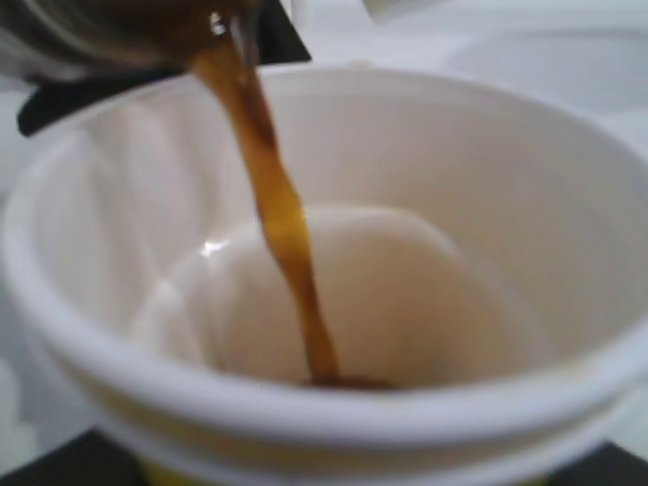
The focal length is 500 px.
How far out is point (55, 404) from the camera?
0.147m
